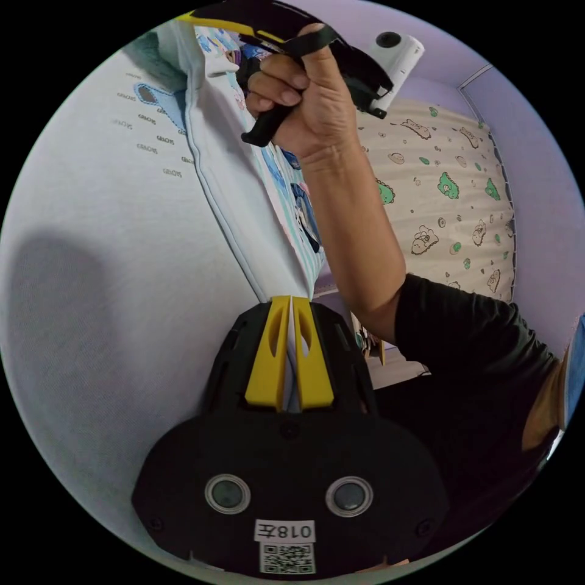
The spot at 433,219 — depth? 108.3 centimetres
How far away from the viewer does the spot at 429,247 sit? 119.0 centimetres
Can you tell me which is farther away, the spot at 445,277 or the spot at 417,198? the spot at 445,277
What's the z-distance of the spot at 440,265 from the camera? 122.9 centimetres
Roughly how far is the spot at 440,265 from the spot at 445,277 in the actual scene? 15.3 centimetres
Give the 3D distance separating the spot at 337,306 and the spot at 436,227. 113.5 centimetres
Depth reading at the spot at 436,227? 110.4 centimetres
